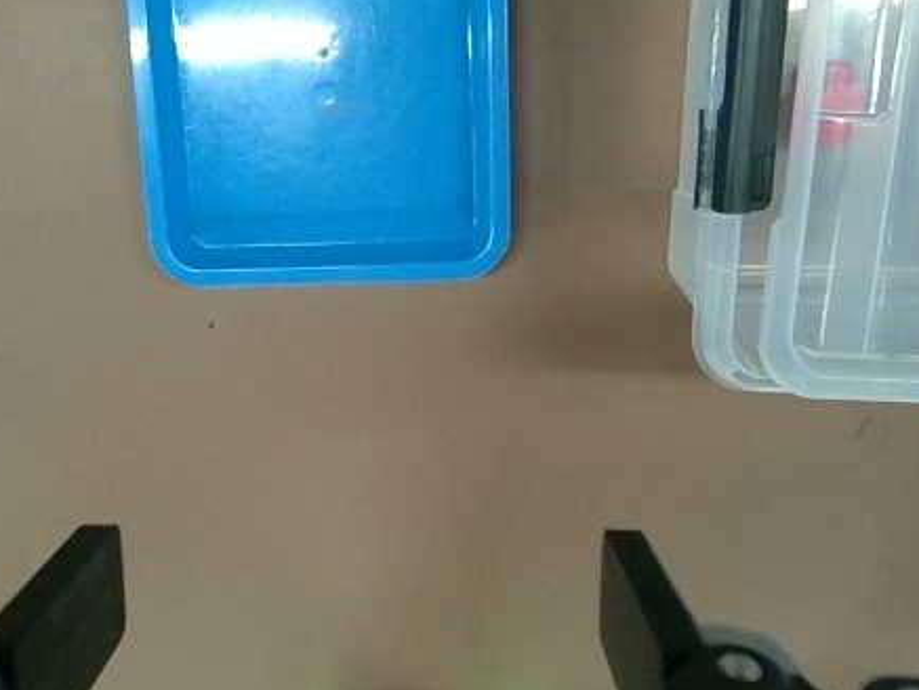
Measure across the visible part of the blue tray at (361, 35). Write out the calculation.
Actual size ~ 26.2 cm
Endpoints: (131, 47), (504, 29)
Size in pixels = sqrt((504 - 131)**2 + (47 - 29)**2) = 373 px
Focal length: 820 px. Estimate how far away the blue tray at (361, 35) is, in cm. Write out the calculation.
Depth = focal length * actual size / size in pixels = 820 * 26.2 / 373 = 57.6 cm
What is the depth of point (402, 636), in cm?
69.2
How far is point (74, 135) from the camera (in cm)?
61.0
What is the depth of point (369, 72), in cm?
59.5
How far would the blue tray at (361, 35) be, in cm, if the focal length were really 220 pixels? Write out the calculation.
Depth = focal length * actual size / size in pixels = 220 * 26.2 / 373 = 15.5 cm
